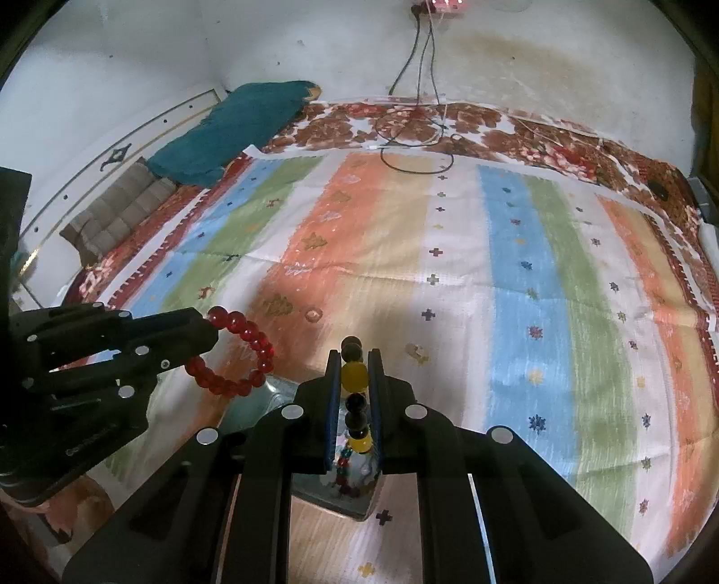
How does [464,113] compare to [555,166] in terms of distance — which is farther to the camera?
[464,113]

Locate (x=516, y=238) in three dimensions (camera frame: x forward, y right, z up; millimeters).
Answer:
(391, 257, 90)

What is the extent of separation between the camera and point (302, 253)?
413 millimetres

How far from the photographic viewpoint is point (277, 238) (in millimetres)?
443

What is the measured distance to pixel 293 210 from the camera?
49.5 centimetres

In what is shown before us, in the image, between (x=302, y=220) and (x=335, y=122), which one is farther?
(x=335, y=122)

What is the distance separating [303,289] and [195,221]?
375 mm

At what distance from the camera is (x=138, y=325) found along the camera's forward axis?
0.109 metres

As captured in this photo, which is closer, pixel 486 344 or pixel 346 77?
pixel 486 344

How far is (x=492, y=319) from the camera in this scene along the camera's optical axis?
0.997 feet

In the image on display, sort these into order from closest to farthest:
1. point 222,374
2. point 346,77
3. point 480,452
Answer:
point 480,452 → point 222,374 → point 346,77

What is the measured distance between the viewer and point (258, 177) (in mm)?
626

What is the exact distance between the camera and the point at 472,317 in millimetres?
310

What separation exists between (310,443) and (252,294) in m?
0.329

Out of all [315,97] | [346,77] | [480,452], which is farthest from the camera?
[315,97]

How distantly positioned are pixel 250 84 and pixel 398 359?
3.868ft

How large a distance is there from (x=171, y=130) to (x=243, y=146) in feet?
1.389

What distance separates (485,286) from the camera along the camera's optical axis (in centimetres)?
33.7

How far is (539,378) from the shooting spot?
249 mm

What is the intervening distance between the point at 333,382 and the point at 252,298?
0.984ft

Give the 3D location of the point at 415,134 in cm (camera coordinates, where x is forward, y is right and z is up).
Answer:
(67.4, 16.0, 44.9)

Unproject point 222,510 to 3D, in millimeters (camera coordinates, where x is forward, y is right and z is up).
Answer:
(47, -34, -54)

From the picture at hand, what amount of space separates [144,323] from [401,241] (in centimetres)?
36.2
